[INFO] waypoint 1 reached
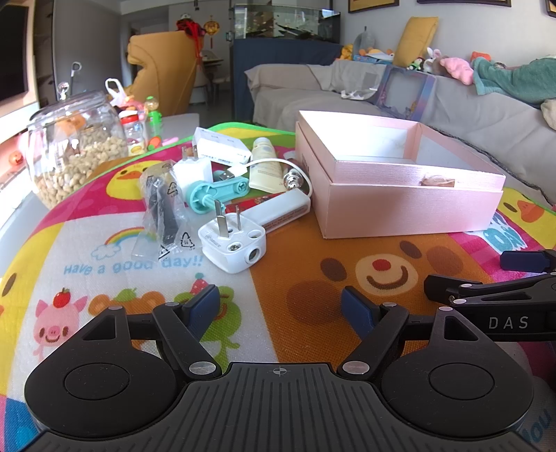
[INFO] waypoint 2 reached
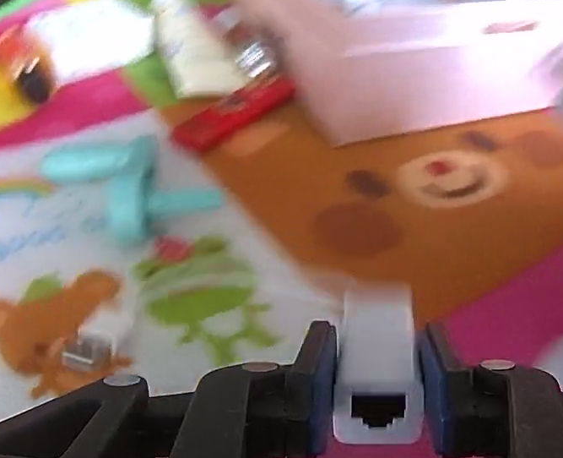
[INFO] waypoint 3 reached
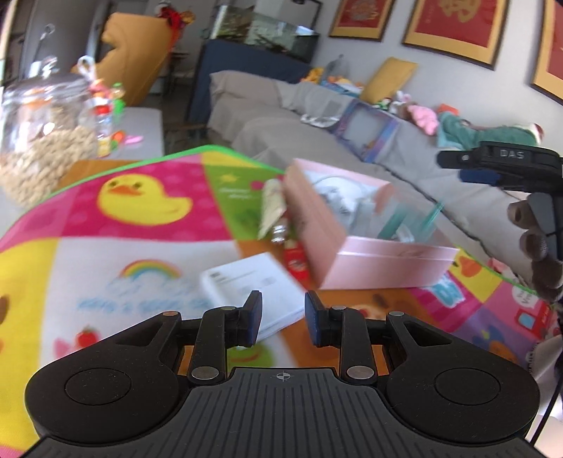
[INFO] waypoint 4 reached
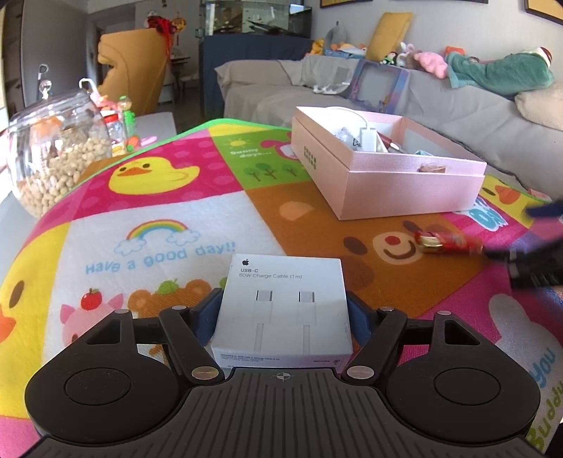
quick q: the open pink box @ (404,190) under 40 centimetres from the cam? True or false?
True.
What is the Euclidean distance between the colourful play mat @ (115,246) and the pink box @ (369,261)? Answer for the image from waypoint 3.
Roughly 25.6 centimetres.
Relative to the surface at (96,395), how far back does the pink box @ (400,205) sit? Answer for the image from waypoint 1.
My estimate is 16.0 centimetres.
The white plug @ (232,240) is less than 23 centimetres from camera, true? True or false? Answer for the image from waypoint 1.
True.
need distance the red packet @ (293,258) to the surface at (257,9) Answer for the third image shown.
About 395.4 centimetres apart.
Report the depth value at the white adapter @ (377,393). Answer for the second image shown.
The white adapter @ (377,393) sits about 11.5 centimetres away.
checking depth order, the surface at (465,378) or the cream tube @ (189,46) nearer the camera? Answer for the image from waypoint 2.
Going with the surface at (465,378).
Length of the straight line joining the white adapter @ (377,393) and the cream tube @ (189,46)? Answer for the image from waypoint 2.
That's roughly 30.1 centimetres.
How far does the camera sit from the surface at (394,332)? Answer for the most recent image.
Roughly 7.8 centimetres.
